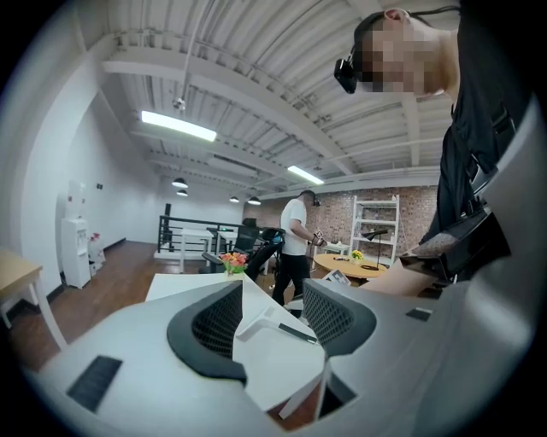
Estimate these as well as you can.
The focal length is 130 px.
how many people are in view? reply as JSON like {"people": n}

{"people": 2}

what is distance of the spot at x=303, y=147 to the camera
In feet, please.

9.0 ft

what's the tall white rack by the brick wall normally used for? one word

Storage

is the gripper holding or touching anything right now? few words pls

No, nothing between the jaws

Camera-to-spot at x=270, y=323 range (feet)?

1.4 ft

